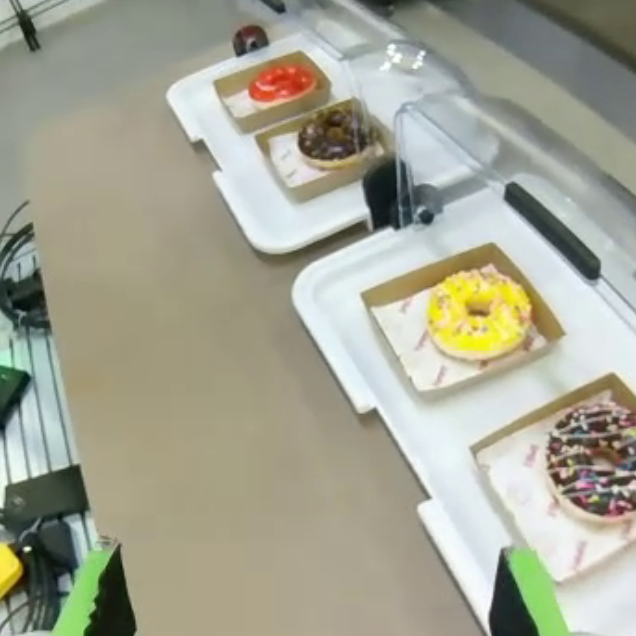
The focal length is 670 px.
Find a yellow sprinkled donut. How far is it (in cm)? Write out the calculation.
Location: (479, 314)
Endpoints: (429, 313), (531, 313)
Span in the image = 531 − 429 = 102 px
Physical span ≈ 9.1 cm
Distance = focal length × physical span / span in the image = 670 × 9.1 / 102 = 59.8 cm
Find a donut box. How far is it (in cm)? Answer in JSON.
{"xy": [573, 546], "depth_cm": 45.9}
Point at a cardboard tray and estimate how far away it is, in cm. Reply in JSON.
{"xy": [486, 254], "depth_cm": 61.6}
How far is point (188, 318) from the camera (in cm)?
69.8
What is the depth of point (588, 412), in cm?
47.9
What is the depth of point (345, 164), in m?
0.752
